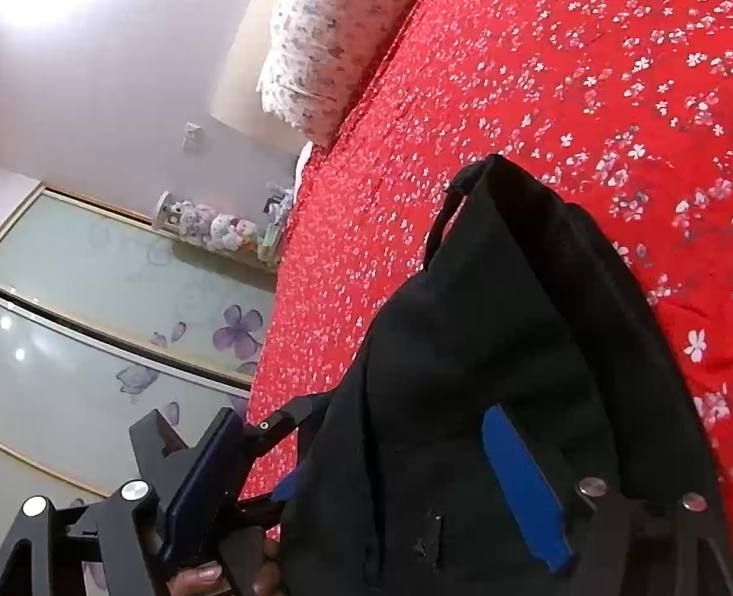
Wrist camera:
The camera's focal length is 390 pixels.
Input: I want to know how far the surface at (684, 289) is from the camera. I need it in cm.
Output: 10
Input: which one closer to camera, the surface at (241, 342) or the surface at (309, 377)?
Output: surface at (309, 377)
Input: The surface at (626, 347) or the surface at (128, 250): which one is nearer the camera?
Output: surface at (626, 347)
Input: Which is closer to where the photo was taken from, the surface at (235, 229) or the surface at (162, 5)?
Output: surface at (162, 5)
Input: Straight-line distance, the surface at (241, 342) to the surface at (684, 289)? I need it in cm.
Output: 217
